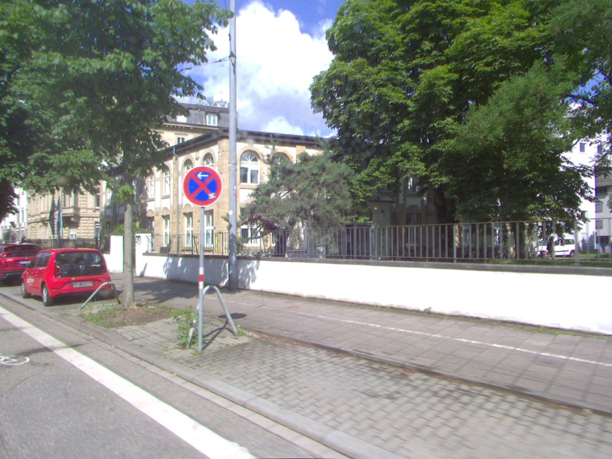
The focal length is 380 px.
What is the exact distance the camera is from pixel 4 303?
971 centimetres

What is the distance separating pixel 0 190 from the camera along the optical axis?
19.0m

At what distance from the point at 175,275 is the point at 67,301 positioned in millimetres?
4470

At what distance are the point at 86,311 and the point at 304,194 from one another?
1089 centimetres

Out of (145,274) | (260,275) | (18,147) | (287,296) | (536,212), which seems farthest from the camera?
(18,147)

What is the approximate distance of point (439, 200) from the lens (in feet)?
61.8

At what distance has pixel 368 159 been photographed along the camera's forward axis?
20.3 m

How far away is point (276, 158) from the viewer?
58.2 ft

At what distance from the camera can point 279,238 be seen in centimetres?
1800

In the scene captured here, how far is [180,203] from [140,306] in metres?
19.2

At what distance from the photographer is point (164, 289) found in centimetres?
1178

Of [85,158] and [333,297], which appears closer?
[333,297]

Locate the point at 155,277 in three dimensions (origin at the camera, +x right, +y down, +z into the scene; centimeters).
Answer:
(-619, 189, 1515)

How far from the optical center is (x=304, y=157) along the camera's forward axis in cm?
1827

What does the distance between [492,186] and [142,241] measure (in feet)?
47.5

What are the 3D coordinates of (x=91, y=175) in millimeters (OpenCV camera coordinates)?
(-10383, -2527, 17872)

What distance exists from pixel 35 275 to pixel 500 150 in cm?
1582

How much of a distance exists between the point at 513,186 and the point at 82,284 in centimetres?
1432

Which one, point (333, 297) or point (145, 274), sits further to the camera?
point (145, 274)

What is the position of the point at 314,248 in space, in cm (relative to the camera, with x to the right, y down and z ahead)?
(50, 105, 2218)

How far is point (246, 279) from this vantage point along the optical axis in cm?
1142

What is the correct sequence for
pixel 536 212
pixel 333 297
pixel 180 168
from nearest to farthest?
pixel 333 297, pixel 536 212, pixel 180 168

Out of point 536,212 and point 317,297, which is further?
point 536,212
